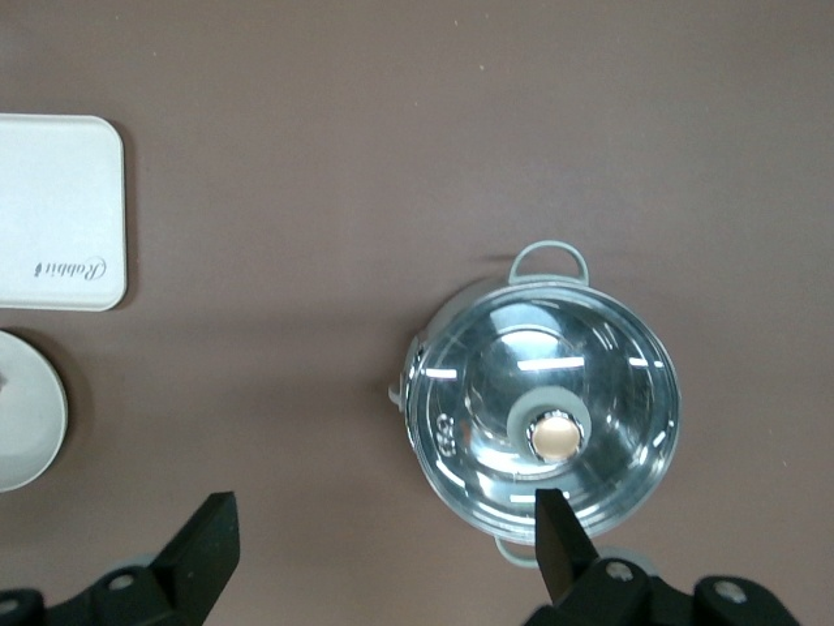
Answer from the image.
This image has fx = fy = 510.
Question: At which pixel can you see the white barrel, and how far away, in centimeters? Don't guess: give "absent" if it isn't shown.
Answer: absent

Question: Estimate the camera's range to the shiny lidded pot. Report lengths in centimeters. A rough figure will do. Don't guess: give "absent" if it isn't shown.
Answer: 40

